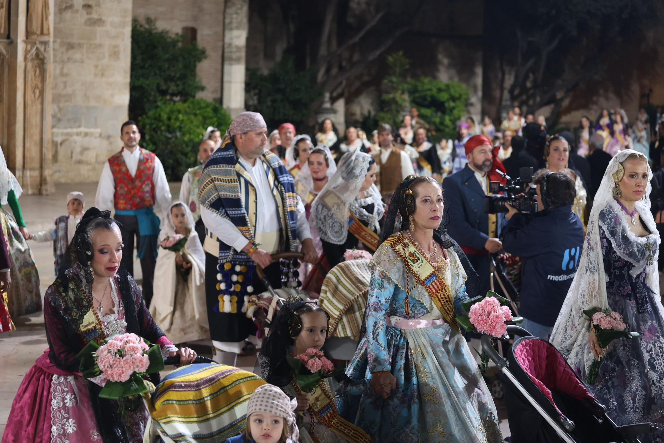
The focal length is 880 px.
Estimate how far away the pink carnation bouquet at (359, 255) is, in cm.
585.9
